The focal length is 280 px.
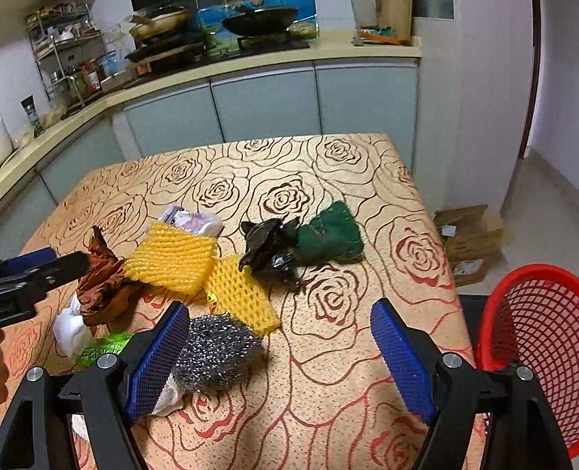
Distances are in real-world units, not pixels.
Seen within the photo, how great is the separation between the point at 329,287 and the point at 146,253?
16.8 cm

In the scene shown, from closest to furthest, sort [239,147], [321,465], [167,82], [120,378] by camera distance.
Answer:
1. [120,378]
2. [321,465]
3. [239,147]
4. [167,82]

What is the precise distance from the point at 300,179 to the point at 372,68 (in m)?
0.729

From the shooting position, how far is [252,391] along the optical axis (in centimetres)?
17.5

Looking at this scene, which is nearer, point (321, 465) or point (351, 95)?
point (321, 465)

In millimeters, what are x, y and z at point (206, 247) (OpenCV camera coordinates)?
(-71, 11, 233)

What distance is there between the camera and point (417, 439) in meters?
0.132

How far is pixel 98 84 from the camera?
98.1 centimetres

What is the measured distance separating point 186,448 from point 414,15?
121.2 cm

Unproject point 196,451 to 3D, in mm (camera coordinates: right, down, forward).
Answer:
(-61, 148, 141)

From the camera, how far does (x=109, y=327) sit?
0.733ft

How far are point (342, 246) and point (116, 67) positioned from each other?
1.510m

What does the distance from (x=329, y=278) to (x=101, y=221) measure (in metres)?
0.350

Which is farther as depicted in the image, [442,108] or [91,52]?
[91,52]

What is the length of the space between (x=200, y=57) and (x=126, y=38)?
1.963 feet

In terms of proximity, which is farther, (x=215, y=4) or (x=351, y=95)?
(x=215, y=4)

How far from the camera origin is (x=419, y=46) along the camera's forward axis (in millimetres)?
739

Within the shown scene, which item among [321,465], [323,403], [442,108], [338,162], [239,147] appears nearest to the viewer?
[321,465]

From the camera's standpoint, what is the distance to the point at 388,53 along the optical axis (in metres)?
0.776

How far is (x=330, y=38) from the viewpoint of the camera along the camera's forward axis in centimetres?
105.0

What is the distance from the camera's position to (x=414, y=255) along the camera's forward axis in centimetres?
24.7

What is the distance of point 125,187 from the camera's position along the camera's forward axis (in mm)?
433

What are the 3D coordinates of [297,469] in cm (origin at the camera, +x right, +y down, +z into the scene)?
(0.6, 14.7, 13.0)
